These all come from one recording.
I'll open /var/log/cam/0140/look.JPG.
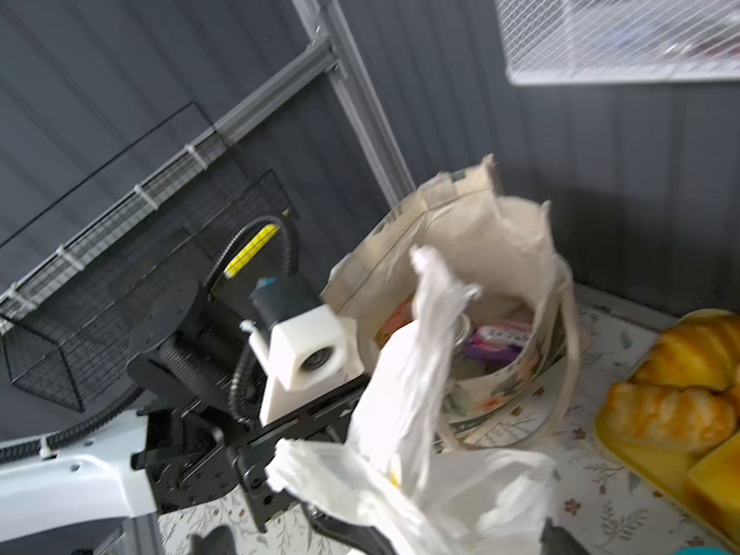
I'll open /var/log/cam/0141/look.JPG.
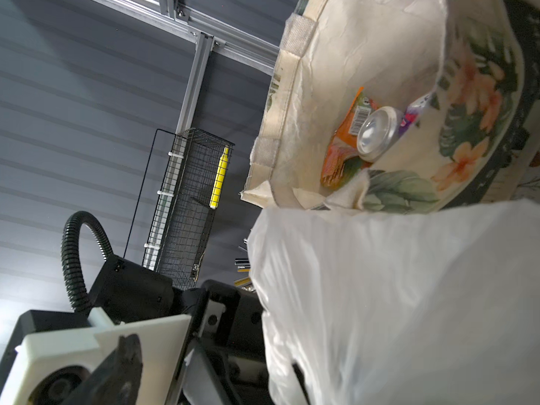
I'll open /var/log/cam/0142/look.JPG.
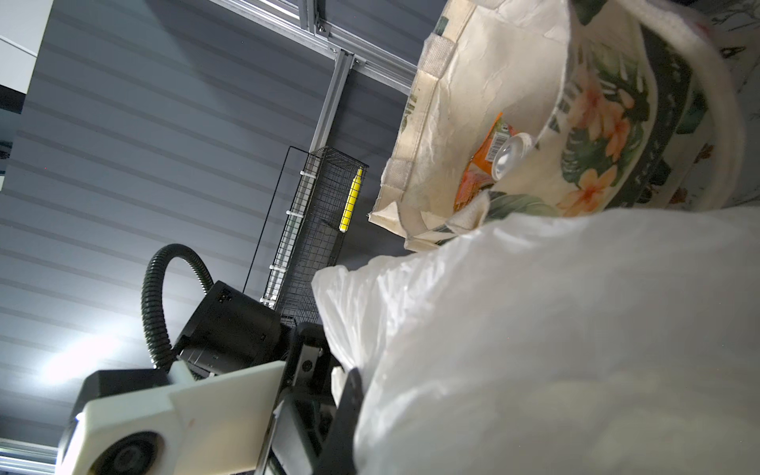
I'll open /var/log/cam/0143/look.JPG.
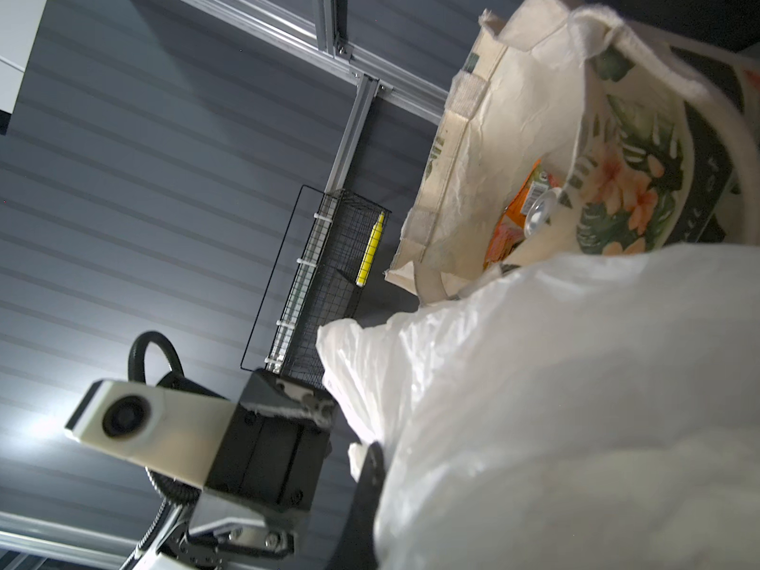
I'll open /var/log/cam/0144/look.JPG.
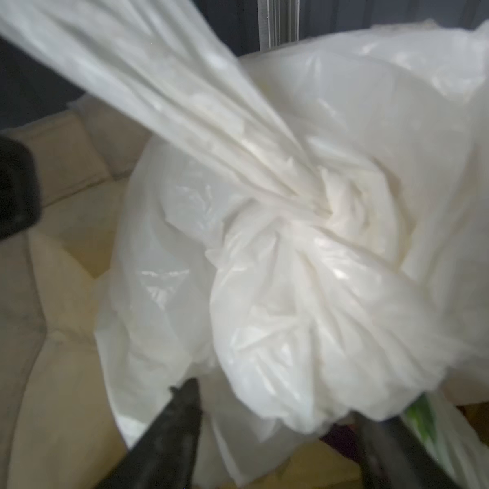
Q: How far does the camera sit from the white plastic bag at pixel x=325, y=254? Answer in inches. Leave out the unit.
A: 2.6
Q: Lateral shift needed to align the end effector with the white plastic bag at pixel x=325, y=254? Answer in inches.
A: right: 0.5
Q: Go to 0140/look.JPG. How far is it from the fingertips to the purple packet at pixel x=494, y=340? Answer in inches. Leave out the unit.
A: 14.5
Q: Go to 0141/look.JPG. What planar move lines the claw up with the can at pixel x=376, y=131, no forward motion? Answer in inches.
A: right: 6.3, up: 1.3
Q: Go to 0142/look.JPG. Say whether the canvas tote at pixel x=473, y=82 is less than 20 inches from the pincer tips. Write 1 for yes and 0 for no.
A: 1
